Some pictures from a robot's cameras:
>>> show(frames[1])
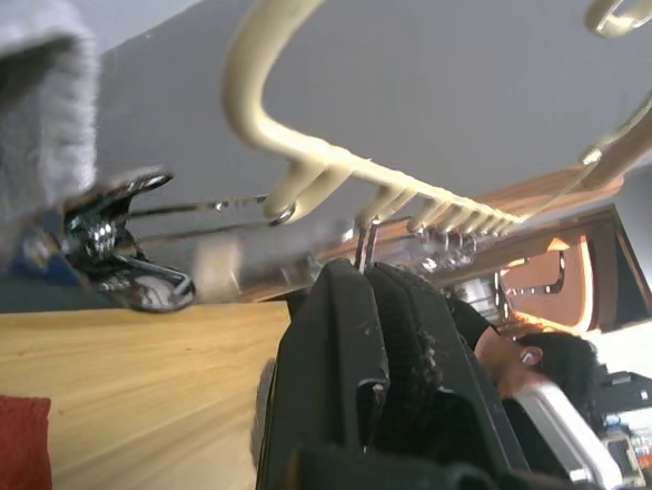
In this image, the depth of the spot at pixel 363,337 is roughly 2.6 inches.
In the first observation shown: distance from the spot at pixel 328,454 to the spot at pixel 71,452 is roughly 12.4 inches
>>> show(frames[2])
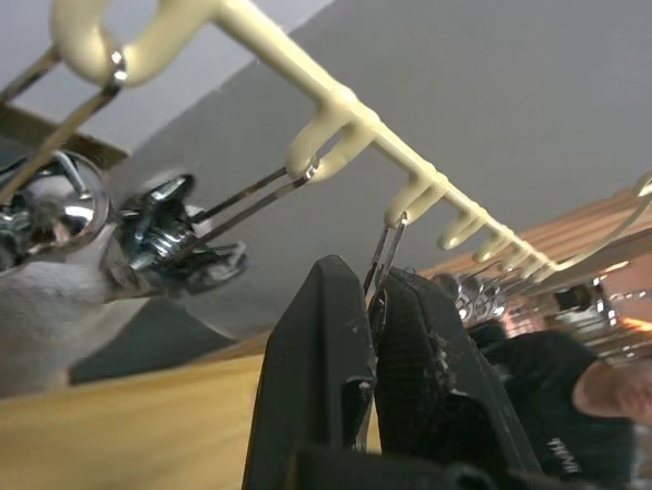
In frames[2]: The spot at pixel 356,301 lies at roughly 2.9 inches from the camera.
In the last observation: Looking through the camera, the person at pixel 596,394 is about 34.3 inches away.
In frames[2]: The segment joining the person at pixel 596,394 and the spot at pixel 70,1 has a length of 41.2 inches.
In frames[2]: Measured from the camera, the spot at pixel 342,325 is 2.7 inches away.
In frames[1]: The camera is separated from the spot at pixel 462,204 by 5.4 inches.
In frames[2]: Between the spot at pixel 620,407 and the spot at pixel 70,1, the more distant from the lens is the spot at pixel 620,407.
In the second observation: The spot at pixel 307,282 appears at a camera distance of 3.2 inches.
